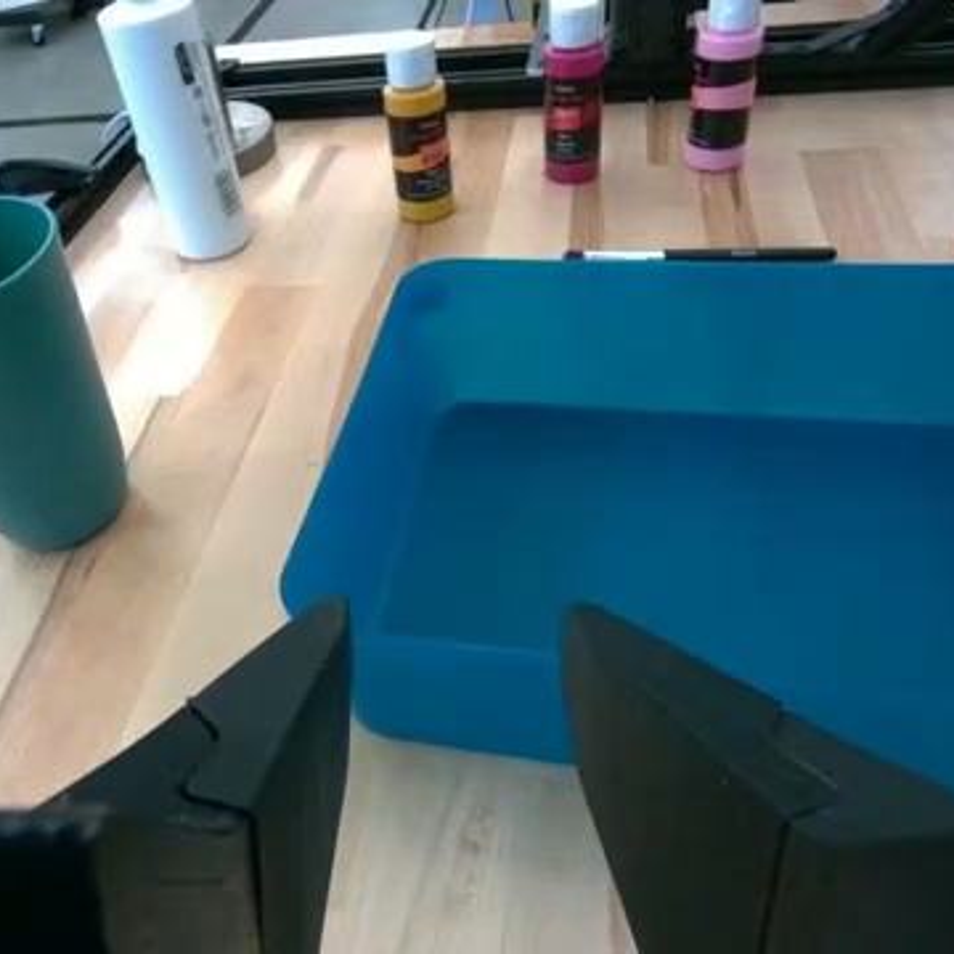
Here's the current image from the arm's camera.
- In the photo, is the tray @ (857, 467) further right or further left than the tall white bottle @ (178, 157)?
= right
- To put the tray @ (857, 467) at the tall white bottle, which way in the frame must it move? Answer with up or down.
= up
